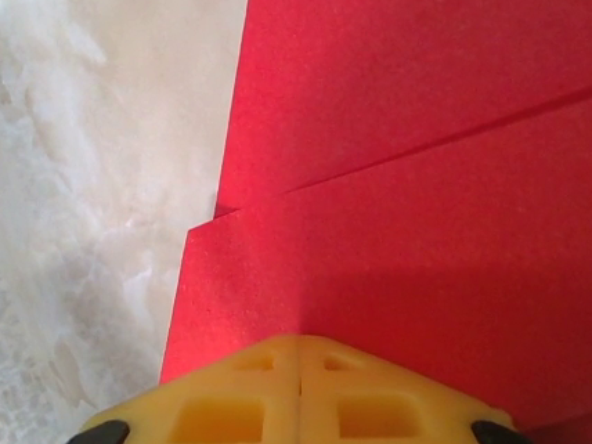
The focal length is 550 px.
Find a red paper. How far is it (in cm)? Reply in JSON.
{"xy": [542, 262], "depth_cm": 5.7}
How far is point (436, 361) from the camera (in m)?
0.071
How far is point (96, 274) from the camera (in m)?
0.154
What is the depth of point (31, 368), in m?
0.245
